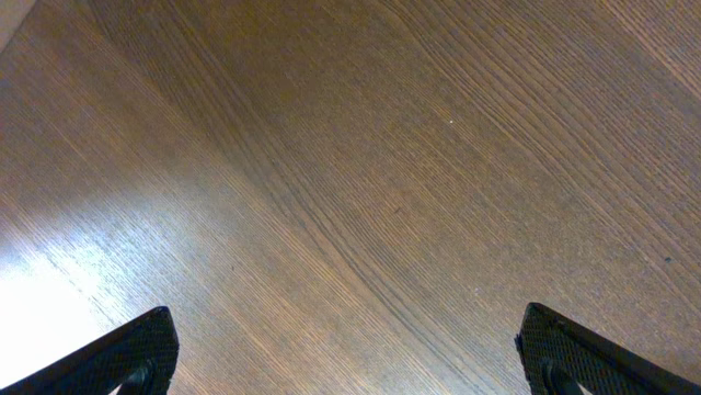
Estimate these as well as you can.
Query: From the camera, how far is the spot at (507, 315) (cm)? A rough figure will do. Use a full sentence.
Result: From the viewpoint of this photo, the spot at (507, 315) is 28 centimeters away.
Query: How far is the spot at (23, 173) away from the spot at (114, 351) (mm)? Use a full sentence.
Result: The distance from the spot at (23, 173) to the spot at (114, 351) is 380 millimeters.
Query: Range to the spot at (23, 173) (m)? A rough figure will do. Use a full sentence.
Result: In camera coordinates, the spot at (23, 173) has a depth of 0.34 meters.
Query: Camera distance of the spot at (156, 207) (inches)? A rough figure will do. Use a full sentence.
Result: Relative to the camera, the spot at (156, 207) sits at a depth of 13 inches.
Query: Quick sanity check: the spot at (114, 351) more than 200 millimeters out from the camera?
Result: nope
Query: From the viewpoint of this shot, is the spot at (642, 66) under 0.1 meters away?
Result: nope
